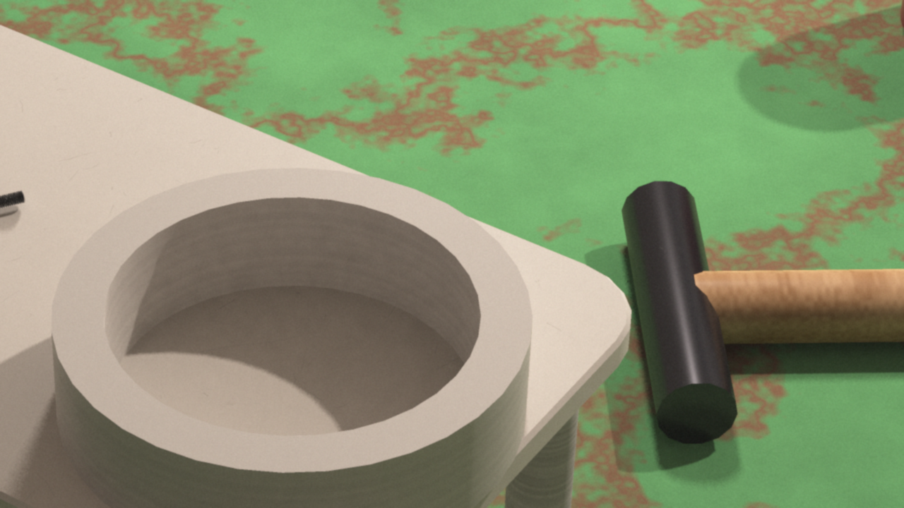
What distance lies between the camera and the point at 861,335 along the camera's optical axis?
3.383ft

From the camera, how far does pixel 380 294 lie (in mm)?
650

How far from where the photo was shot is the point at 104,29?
1.18 m

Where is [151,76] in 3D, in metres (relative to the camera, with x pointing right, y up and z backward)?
(-0.115, 0.068, -1.155)

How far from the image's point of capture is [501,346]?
0.60 metres

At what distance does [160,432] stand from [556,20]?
637 mm

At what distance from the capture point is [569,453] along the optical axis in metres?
0.68

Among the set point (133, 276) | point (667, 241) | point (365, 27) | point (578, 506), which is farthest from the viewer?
point (365, 27)

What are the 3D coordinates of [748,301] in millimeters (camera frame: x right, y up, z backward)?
(101, -16, -1023)

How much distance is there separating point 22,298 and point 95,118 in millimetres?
67

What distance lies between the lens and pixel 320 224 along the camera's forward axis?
0.64 m

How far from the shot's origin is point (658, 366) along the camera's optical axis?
998 mm

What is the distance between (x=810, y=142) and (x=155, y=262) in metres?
0.54

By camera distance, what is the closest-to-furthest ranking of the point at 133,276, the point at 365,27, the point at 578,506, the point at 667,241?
the point at 133,276
the point at 578,506
the point at 667,241
the point at 365,27

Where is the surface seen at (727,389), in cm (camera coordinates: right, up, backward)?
(9.0, -4.4, -98.7)

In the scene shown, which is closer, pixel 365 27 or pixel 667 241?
pixel 667 241

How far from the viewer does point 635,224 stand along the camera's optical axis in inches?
41.64

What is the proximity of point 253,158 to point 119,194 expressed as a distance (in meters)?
0.03

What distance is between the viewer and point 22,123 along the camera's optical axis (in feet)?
2.29

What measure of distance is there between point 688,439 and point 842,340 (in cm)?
7.4

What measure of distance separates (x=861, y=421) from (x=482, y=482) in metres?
0.43
